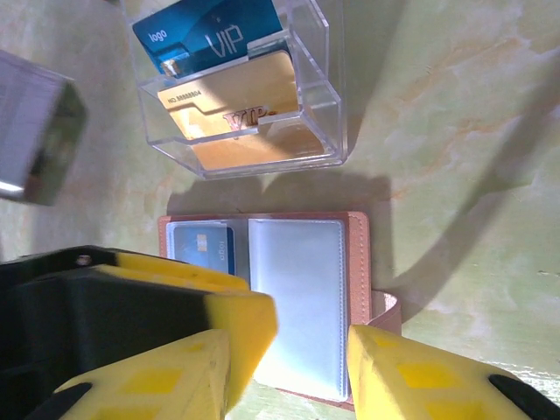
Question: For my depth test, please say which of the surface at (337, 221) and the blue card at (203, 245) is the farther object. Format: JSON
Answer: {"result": "blue card at (203, 245)"}

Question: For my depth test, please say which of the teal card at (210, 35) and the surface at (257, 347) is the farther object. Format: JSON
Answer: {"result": "teal card at (210, 35)"}

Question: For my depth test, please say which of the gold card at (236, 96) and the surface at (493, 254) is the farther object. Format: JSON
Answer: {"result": "gold card at (236, 96)"}

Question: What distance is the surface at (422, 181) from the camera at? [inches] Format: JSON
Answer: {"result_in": 6.4}

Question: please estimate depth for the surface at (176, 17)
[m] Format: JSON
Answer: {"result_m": 0.172}

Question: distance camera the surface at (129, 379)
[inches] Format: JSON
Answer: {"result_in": 2.6}

